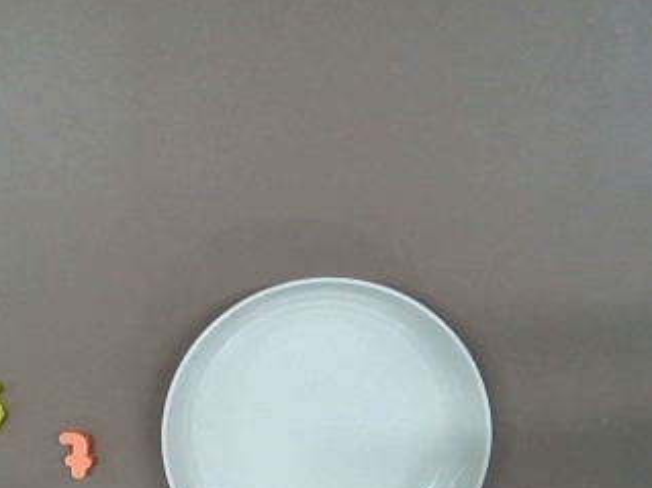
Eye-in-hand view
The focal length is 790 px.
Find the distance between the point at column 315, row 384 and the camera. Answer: about 0.484 meters
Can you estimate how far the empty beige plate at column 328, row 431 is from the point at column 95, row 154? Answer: about 0.220 meters
